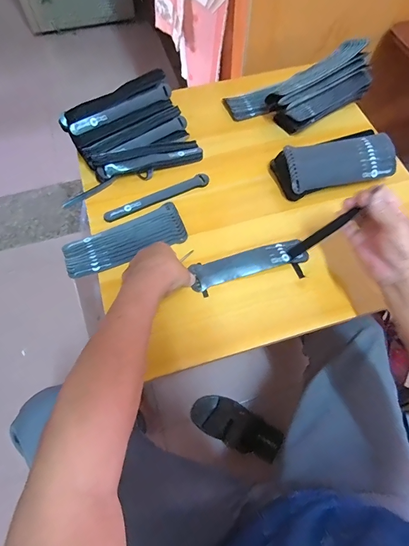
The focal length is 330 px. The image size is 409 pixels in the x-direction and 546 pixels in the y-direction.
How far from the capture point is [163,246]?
470mm

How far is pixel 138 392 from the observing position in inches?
12.27

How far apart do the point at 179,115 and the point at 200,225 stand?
0.217 metres

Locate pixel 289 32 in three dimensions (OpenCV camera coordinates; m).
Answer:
(0.196, -0.553, 0.756)

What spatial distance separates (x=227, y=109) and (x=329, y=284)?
432 mm

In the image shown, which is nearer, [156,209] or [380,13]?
[156,209]

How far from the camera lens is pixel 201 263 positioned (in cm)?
53.7

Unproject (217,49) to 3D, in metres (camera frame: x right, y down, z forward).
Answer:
(0.034, -0.560, 0.823)

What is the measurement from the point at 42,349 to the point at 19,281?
25.9cm

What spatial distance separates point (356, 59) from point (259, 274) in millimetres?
486

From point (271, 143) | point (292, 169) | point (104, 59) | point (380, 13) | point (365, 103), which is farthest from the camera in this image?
point (104, 59)

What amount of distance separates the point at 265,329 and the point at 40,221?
0.935 m

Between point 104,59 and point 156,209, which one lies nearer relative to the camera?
point 156,209

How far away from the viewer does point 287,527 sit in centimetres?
34.7

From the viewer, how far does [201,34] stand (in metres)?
0.821

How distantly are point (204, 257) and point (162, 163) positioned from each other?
0.206m

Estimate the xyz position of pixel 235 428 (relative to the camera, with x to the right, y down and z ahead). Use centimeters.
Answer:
(8.1, 40.4, 85.1)

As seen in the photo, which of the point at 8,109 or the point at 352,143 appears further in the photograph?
the point at 8,109

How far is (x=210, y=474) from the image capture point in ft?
1.638

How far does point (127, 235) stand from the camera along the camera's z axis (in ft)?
1.837

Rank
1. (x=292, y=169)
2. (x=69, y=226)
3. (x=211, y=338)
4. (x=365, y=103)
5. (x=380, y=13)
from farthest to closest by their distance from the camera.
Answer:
(x=69, y=226)
(x=365, y=103)
(x=380, y=13)
(x=292, y=169)
(x=211, y=338)

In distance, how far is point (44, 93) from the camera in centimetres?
183.8

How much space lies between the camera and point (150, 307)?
38.1cm
